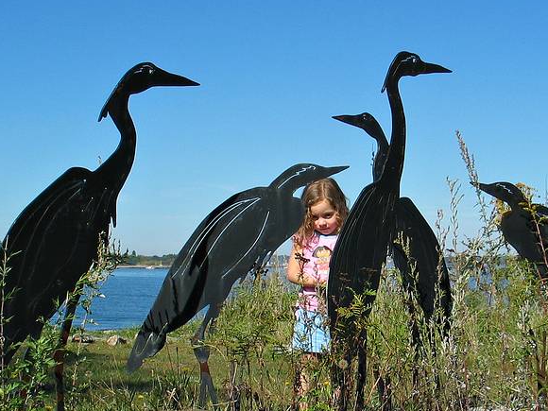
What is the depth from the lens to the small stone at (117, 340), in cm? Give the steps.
Edge pixels: (106, 342), (126, 339)
Actual size across the view ≈ 28.8 cm
Apparent size = √((126 - 106)² + (342 - 339)²) = 20 px
Focal length ≈ 730 px
Distance from the camera = focal length × actual size / apparent size = 730 × 28.8 / 20 = 1051.2 cm
